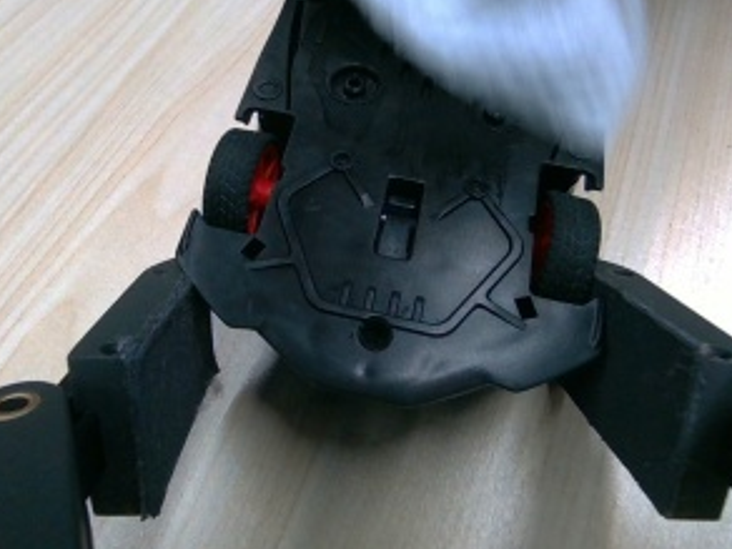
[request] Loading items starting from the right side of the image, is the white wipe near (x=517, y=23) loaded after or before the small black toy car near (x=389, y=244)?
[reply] before
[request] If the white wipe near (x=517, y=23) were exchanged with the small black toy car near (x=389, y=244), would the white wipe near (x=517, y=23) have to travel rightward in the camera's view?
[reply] no
